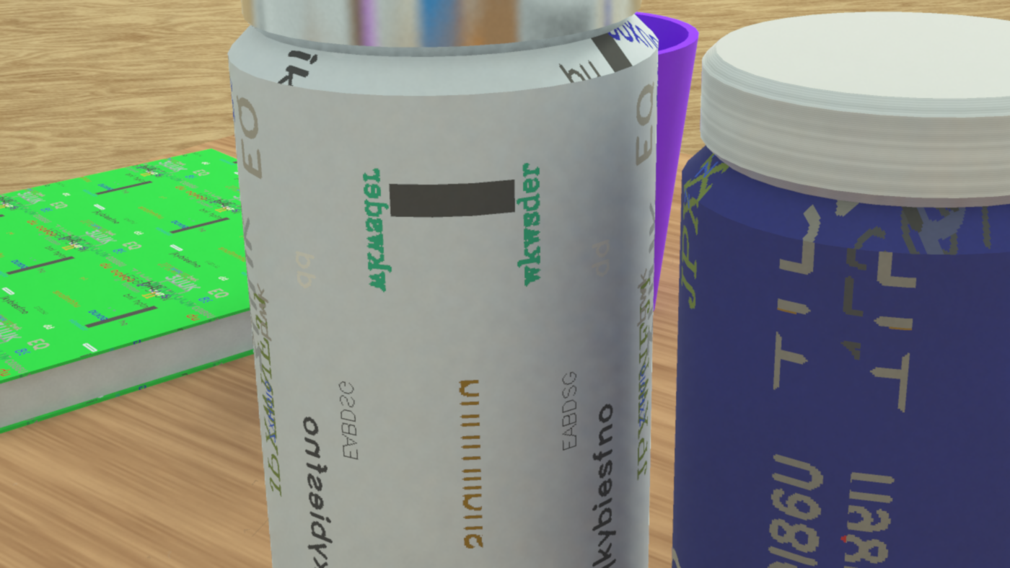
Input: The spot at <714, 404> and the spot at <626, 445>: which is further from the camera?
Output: the spot at <626, 445>
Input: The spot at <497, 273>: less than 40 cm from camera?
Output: yep
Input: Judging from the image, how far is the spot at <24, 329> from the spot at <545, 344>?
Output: 23.7 cm
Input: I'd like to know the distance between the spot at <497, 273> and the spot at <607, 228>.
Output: 2.2 cm
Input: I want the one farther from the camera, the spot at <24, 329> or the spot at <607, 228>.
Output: the spot at <24, 329>
